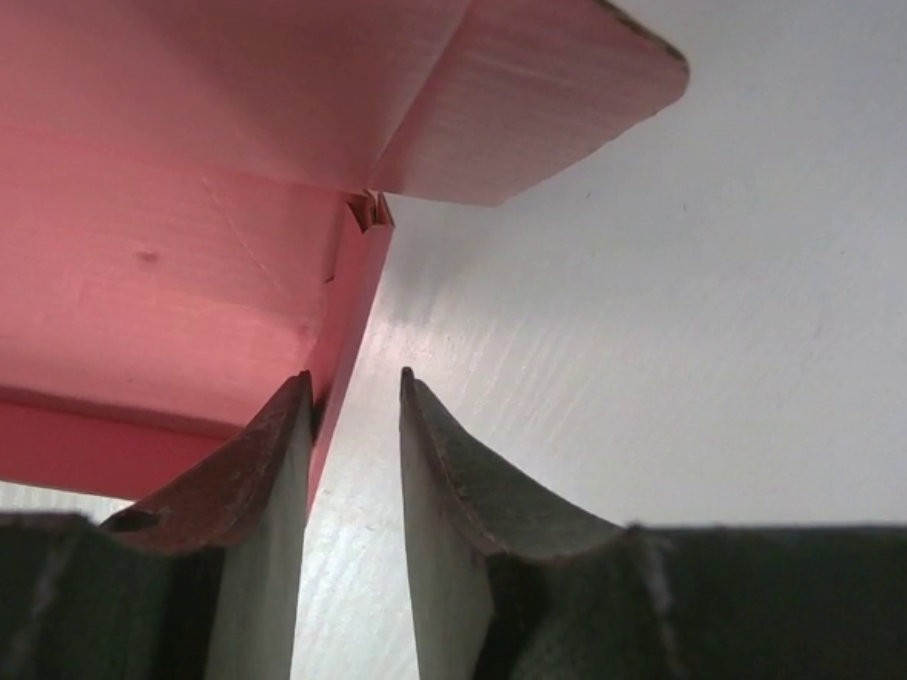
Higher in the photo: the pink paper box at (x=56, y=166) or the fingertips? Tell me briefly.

In the photo, the pink paper box at (x=56, y=166) appears higher than the fingertips.

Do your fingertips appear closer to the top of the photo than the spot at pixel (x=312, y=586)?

Yes.

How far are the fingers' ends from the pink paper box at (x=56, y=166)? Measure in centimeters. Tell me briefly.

From the fingertips, the distance to the pink paper box at (x=56, y=166) comes to 8 centimeters.

